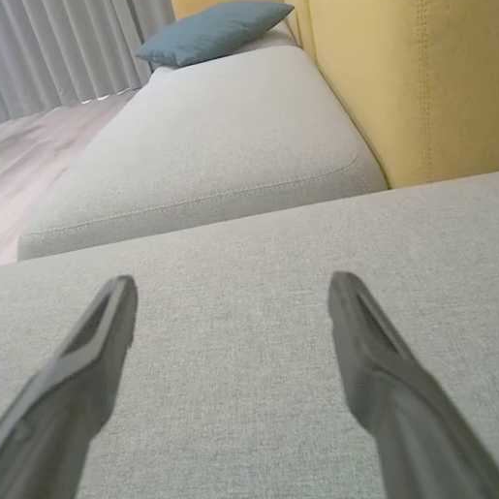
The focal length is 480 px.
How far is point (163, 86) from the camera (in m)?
1.353
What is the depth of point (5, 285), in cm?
48.1
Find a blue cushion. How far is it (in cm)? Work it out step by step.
Location: (209, 34)
Edges: (147, 60), (283, 3)
Size in pixels = √((283 − 147)² + (60 − 3)²) = 147 px
Real size ≈ 54.3 cm
Depth = focal length × real size ÷ size in pixels = 480 × 54.3 ÷ 147 = 177.3 cm
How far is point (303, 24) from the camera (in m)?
1.632
